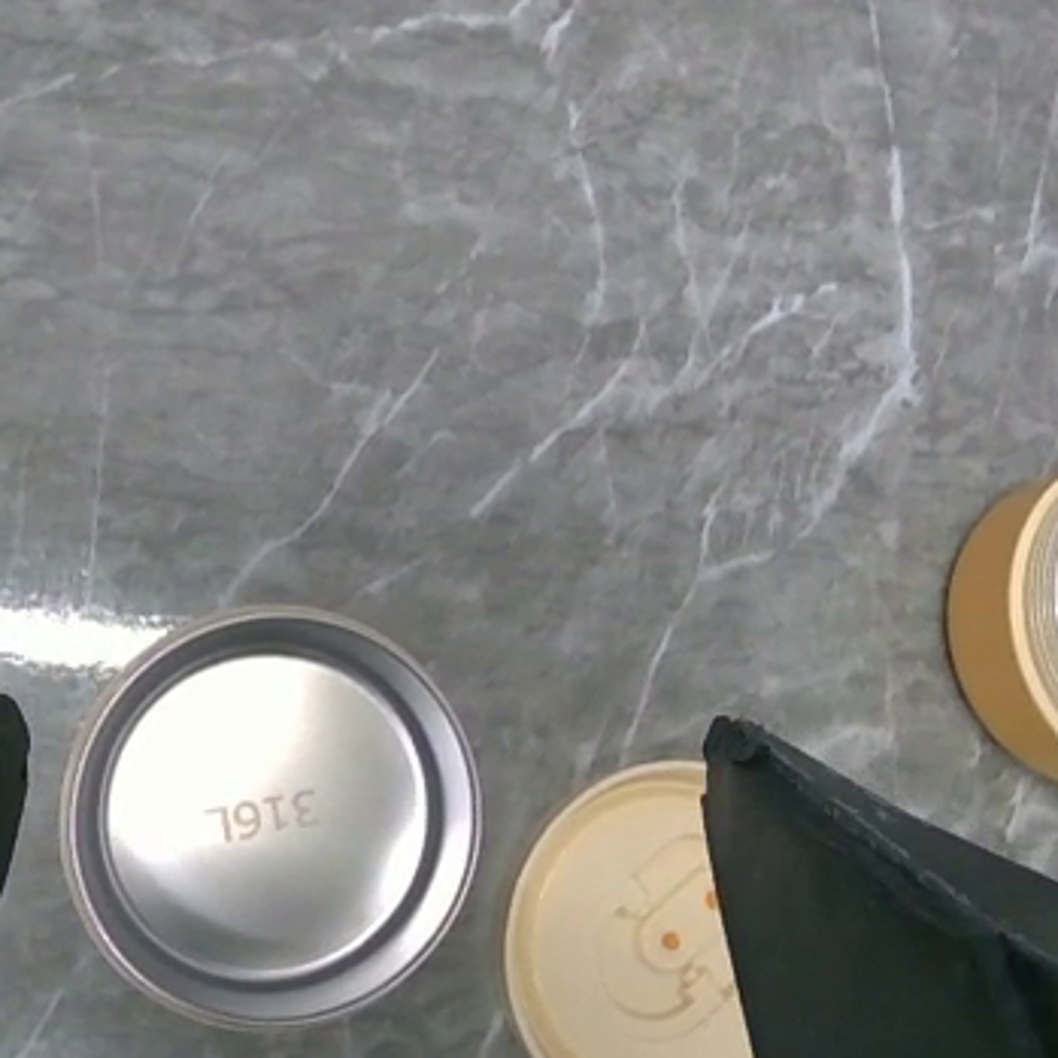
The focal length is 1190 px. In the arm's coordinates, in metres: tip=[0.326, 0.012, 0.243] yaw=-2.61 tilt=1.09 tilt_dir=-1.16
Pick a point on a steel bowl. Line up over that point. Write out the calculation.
Steel bowl: pixel (274, 786)
Where the gripper would land: (235, 793)
Offset right in the image ≈ 0.012 m
Offset up in the image ≈ 0.002 m
Image right, in the arm's axes = (cos(yaw), sin(yaw)) = (cos(-2.61), sin(-2.61)) = (-0.862, -0.507)
Image up, in the arm's axes = (-sin(yaw), cos(yaw)) = (0.507, -0.862)
Move = offset right × image right + offset up × image up = 0.012 × (-0.862, -0.507) + 0.002 × (0.507, -0.862) = (-0.009, -0.008) m
Goal = tip + move = (0.326, 0.012) + (-0.009, -0.008) = (0.317, 0.004) m
Length of the move = √((-0.009)² + (-0.008)²) = 0.012 m
Lined up before moving (within 0.02 m)? 0.012 < 0.02, so yes
